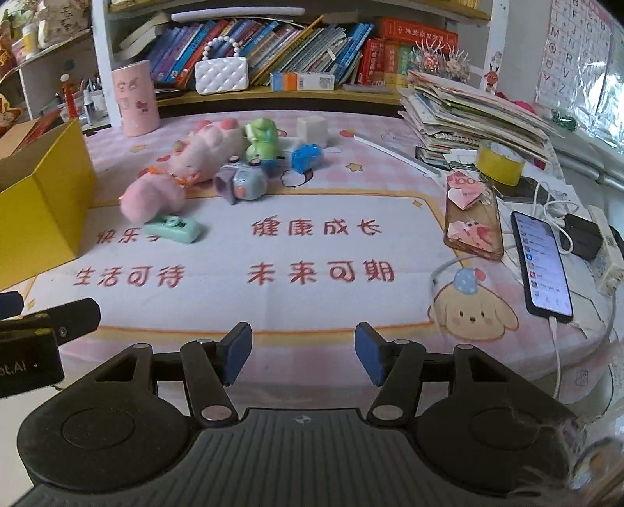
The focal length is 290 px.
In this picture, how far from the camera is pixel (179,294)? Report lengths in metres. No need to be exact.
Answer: 0.25m
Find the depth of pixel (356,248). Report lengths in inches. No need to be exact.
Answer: 12in
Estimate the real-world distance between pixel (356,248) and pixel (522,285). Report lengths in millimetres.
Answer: 201mm
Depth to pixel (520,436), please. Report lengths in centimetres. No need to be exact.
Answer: 4cm
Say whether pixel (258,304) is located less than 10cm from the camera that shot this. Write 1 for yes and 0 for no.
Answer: 0
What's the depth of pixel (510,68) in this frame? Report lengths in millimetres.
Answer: 702mm
